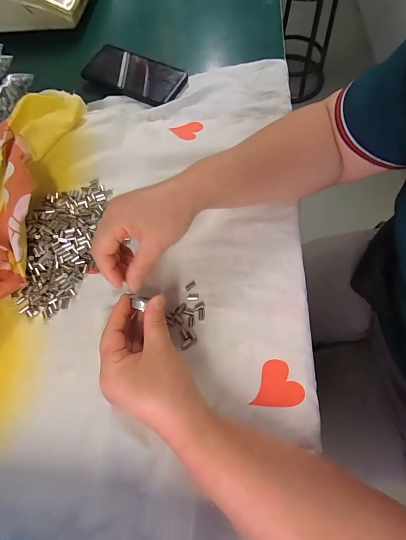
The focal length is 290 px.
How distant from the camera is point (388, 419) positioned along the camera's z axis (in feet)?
1.210

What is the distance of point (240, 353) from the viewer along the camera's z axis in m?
0.286

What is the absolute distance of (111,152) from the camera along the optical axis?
15.36 inches

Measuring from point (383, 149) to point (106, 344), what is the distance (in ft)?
1.039

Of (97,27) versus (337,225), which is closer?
(97,27)

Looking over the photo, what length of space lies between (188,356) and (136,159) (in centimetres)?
26.2

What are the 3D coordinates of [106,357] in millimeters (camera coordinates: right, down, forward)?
(-77, 69, 229)

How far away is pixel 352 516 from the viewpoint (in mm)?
186

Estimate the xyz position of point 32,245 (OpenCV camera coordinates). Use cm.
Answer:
(-20.3, -3.0, 34.5)

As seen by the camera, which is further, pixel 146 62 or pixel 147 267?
pixel 146 62

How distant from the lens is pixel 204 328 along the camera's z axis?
300 mm

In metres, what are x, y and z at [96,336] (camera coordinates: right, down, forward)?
(-0.111, 0.069, 0.304)

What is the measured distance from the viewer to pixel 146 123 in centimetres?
41.9

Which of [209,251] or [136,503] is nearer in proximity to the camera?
[136,503]

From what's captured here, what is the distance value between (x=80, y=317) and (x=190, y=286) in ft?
0.413

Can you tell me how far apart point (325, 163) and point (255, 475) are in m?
0.294

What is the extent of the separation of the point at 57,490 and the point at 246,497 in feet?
0.542

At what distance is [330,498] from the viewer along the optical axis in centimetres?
19.3

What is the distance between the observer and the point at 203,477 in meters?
0.204

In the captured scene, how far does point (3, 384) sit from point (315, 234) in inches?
31.28

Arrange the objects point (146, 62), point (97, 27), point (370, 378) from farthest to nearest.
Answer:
point (97, 27) → point (146, 62) → point (370, 378)

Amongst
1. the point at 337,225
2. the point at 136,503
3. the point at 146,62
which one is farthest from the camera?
the point at 337,225

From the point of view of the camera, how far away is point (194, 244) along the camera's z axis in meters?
0.342
